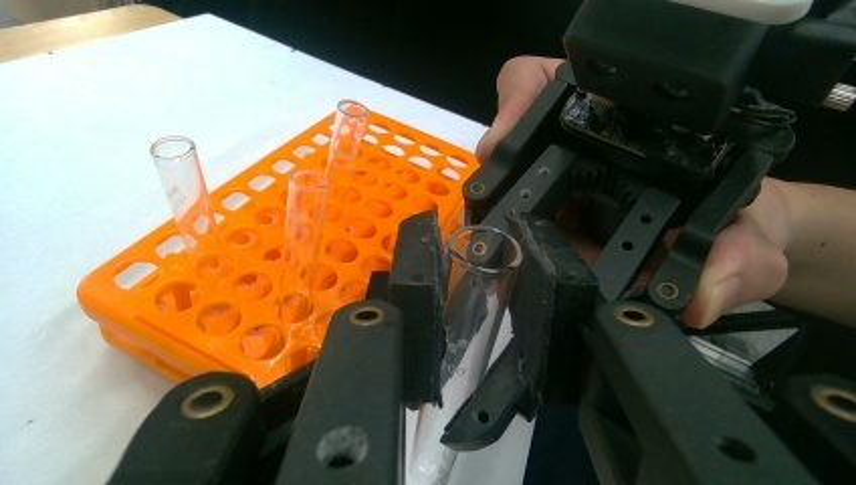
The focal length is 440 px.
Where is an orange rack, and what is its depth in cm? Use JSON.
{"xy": [194, 322], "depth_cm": 18.6}
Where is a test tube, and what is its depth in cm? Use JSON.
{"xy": [174, 148], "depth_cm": 16.1}
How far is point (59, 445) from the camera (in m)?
0.185
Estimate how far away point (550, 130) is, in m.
0.163
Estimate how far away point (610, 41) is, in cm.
12.4
